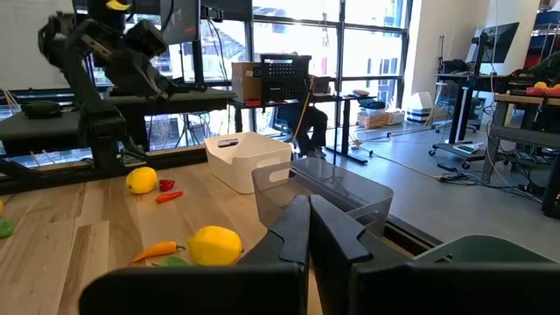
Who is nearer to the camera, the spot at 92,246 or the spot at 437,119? the spot at 92,246
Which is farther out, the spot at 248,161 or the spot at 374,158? the spot at 374,158
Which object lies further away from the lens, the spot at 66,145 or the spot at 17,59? the spot at 17,59
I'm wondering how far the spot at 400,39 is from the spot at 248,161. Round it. 4.9 meters
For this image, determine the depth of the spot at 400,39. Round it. 4.6 meters
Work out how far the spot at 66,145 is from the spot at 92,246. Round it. 0.7 meters
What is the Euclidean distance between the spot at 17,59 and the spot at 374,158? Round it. 3.7 meters
